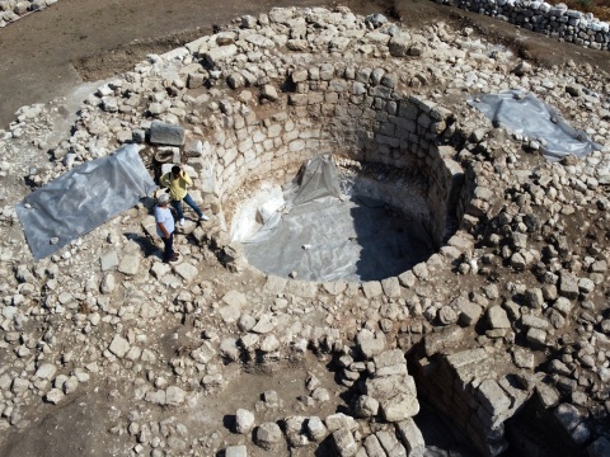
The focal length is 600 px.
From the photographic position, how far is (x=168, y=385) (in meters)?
7.06

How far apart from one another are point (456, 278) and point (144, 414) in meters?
4.27

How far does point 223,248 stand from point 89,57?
6025 millimetres

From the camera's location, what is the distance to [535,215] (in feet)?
27.1

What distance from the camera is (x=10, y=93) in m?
10.9

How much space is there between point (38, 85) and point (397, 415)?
8.73 m

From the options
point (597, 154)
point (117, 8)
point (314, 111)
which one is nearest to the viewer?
point (597, 154)

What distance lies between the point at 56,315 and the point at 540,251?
20.9 ft

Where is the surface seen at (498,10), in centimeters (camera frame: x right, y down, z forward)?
(429, -482, 1312)

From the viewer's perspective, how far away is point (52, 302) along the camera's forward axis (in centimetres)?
759

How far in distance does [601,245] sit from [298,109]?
216 inches

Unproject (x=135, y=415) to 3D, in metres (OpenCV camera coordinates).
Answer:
(-1.92, 2.12, 6.80)

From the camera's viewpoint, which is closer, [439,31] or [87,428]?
[87,428]

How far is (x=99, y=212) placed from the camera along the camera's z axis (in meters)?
8.38

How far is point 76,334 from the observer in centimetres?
738

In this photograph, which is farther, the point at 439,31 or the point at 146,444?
the point at 439,31

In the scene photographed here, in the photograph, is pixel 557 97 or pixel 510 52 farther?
pixel 510 52

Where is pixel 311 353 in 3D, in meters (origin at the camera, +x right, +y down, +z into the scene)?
(0.09, 1.56, 7.43)

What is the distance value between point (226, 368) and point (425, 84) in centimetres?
596

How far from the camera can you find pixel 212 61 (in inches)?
408

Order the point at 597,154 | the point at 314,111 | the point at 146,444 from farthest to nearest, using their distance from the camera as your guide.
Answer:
the point at 314,111, the point at 597,154, the point at 146,444

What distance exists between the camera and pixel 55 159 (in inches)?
365

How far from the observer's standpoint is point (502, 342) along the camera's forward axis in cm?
739
